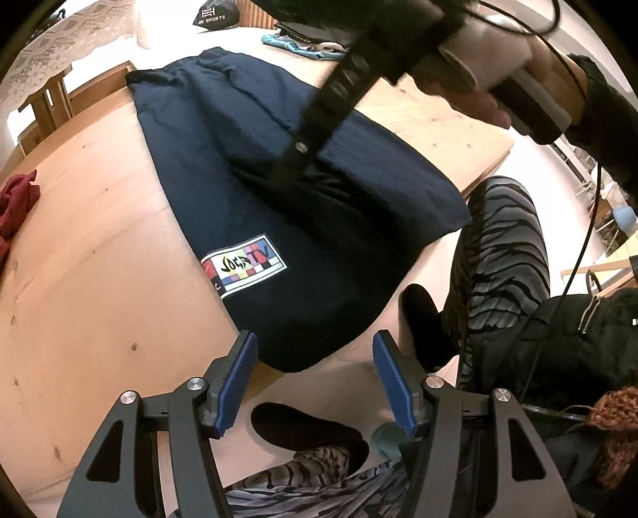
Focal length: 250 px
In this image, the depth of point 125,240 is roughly 7 inches.
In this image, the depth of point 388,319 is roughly 25 inches.
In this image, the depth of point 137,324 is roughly 6 inches.
